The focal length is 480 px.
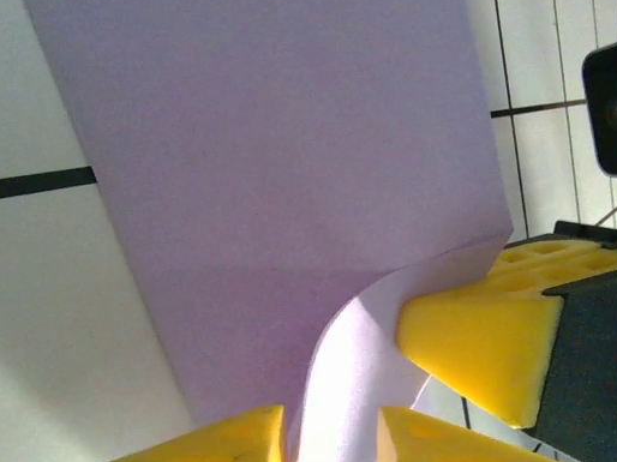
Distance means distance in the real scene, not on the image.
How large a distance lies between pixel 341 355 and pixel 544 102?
0.27 meters

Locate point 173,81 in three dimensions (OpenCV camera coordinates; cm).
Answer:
(-3.5, -3.9, 12.6)

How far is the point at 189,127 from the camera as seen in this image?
128mm

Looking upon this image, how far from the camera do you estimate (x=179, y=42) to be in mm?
128

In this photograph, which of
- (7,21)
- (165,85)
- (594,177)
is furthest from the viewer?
(594,177)

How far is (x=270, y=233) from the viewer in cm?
14.4

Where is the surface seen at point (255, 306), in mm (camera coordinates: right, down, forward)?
(-16, 22, 139)

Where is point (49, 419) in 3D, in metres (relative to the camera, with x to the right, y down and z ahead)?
(-0.055, 0.040, 0.100)

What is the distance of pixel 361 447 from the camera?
129mm

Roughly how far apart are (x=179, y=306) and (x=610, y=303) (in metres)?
0.10

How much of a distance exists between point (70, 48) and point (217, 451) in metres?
0.09

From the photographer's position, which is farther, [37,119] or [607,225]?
[607,225]

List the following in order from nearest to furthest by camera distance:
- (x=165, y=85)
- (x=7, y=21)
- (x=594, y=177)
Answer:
(x=7, y=21), (x=165, y=85), (x=594, y=177)

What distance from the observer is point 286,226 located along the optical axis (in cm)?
14.8

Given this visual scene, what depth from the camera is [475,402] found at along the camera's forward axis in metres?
0.12

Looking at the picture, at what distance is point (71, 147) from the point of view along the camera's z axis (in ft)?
0.35

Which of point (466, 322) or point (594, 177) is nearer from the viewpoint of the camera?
point (466, 322)

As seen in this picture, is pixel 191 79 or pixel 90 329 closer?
pixel 90 329

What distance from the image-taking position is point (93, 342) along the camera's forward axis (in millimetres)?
107

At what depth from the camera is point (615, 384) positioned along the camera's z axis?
0.11 meters

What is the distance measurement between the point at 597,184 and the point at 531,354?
0.35m

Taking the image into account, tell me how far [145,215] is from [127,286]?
0.02 metres

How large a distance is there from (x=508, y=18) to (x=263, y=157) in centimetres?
21.2
